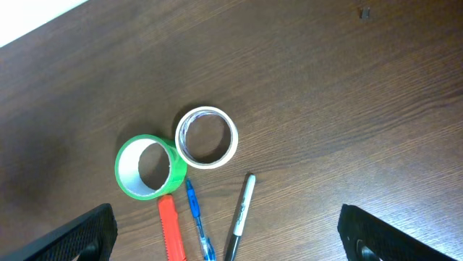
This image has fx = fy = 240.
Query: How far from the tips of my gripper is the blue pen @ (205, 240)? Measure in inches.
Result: 10.9 in in a straight line.
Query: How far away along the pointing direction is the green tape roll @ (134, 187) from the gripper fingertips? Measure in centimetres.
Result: 20.1 cm or so.
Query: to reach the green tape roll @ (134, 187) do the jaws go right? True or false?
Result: False.
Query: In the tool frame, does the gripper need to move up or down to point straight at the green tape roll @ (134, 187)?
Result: You'd move down.
